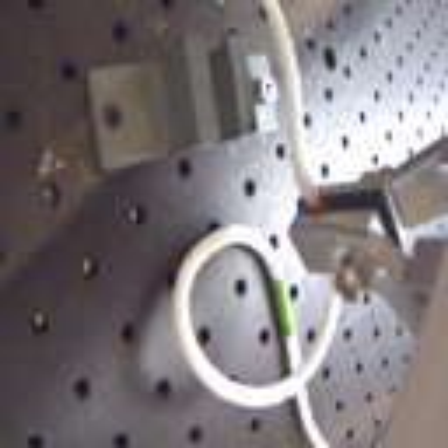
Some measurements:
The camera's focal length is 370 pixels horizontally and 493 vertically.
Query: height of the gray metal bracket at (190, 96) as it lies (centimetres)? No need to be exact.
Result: 3
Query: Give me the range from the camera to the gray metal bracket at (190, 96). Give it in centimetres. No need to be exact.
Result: 12
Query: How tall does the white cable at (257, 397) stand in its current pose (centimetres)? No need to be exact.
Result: 2
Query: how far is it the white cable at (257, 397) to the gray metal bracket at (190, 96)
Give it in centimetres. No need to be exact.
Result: 10
